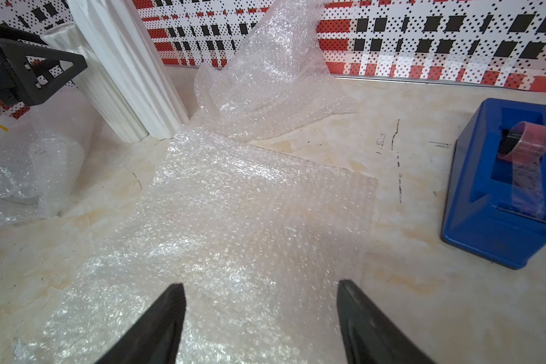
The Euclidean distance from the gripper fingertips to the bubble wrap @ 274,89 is 39.3 centimetres.
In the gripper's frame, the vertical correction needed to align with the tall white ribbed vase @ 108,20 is 13.1 centimetres up.
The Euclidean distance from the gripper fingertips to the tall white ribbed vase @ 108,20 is 35.5 centimetres.
